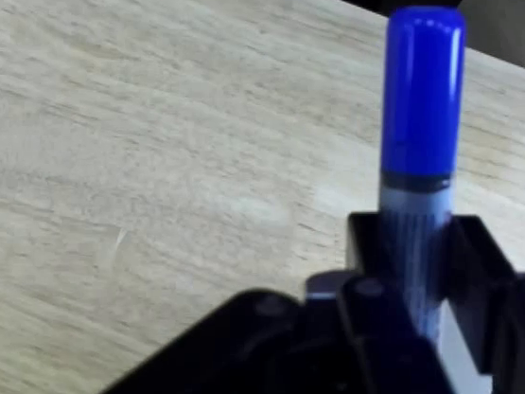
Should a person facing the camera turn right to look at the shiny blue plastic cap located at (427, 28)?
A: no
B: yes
A
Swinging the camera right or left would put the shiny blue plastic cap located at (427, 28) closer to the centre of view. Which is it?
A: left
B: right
B
